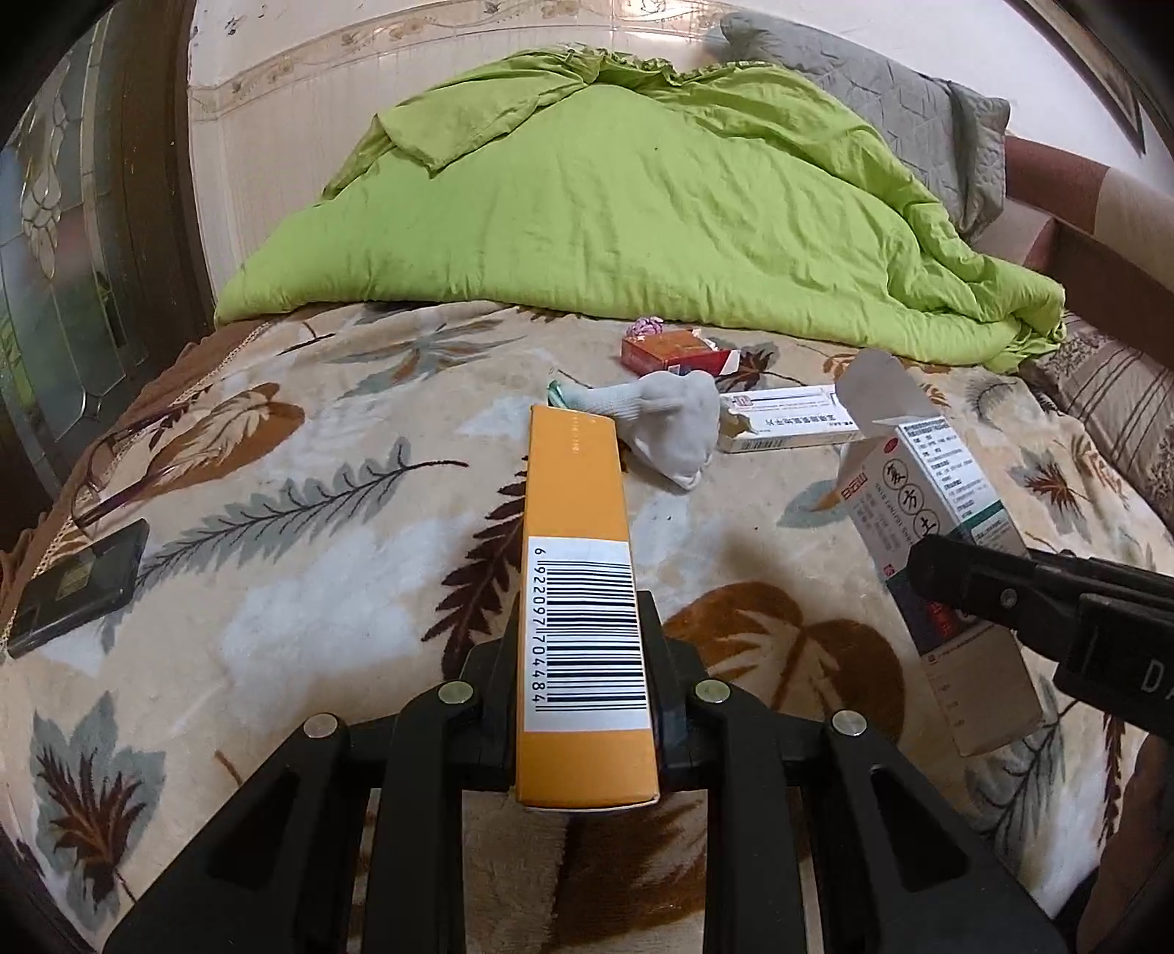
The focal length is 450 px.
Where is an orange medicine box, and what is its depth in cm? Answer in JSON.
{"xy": [585, 720], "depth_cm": 7.2}
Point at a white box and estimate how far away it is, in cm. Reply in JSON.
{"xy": [776, 419], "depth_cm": 27.7}
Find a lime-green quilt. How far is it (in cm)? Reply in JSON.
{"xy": [601, 183], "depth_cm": 43.8}
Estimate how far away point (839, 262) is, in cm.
48.9
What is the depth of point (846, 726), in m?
0.064
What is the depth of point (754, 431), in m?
0.265
